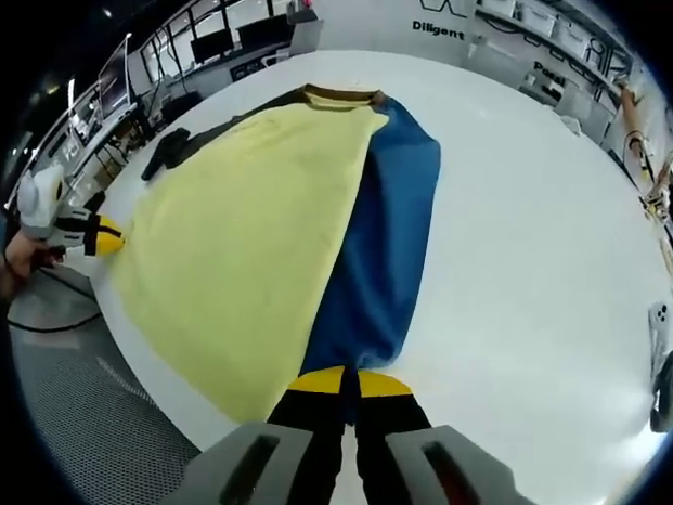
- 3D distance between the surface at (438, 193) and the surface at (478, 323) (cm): 12.8
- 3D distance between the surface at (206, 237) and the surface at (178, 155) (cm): 23.5
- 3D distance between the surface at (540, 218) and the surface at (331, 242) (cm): 23.9
